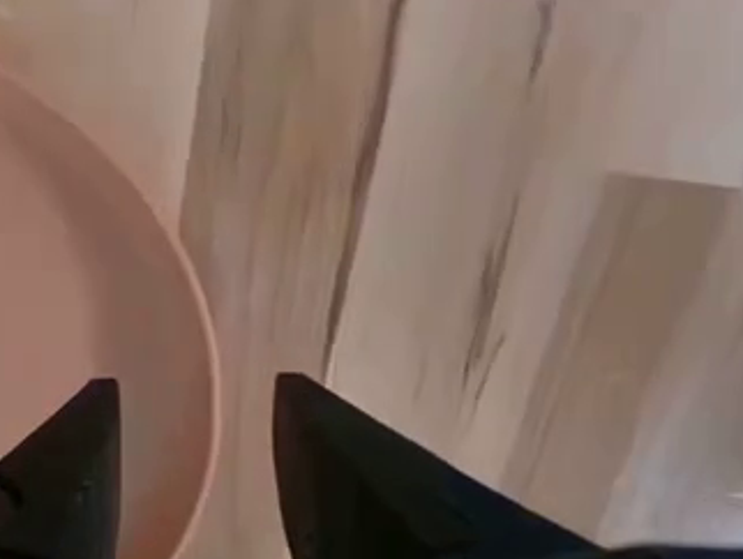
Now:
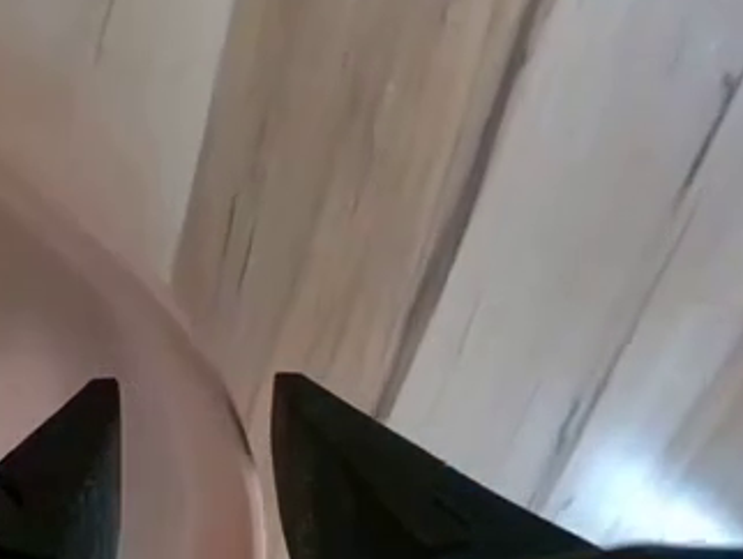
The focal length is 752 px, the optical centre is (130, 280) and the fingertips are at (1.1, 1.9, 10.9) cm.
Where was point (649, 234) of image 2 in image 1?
[515, 119]
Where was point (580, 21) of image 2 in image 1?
out of view
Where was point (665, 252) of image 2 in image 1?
[530, 133]
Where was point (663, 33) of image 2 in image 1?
out of view
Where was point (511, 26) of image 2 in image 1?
out of view
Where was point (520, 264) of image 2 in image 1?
[425, 149]
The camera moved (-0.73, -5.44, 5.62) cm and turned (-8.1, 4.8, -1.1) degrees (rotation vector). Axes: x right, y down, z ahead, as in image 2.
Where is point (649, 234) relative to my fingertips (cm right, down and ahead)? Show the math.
Same point in image 1: (515, 119)
Lens distortion: small
Corrected for the turn = (515, 119) rotated by (8.1, -4.8, 1.1) degrees = (456, 19)
Parallax in y = 19 - 234 = -215 px
Pixels from centre = 19 - 280 = -261 px
Depth = (focal length · move down - pixels from centre · move ahead) / parallax = (752 · (-5.44) - (-261) · 5.62) / (-215) = (-4090.88 - (-1466.82)) / (-215) = -2624.06 / (-215) = 12.2 cm
Right of the camera = (x - centre x) · depth / focal length = (649 - 130) · 12.2 / 752 = 8.4 cm
Down from the camera = (y - centre y) · depth / focal length = (234 - 280) · 12.2 / 752 = -0.7 cm
Offset = (right, down, depth) - fingertips = (8.4, -0.7, 12.2) - (1.1, 1.9, 10.9) = (7.3, -2.6, 1.3) cm
Between the fingers? no
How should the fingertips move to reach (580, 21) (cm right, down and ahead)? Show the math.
Same point in image 1: out of view, so can't triangulate
Depth by eye ≈ 10.6 cm
Right of the camera = (x - centre x) · depth / focal length = (580 - 130) · 10.6 / 752 = 6.3 cm
Down from the camera = (y - centre y) · depth / focal length = (21 - 280) · 10.6 / 752 = -3.7 cm
Offset = (right, down, depth) - fingertips = (6.3, -3.7, 10.6) - (1.1, 1.9, 10.9) = (5.2, -5.6, -0.3) cm
Between the fingers? no
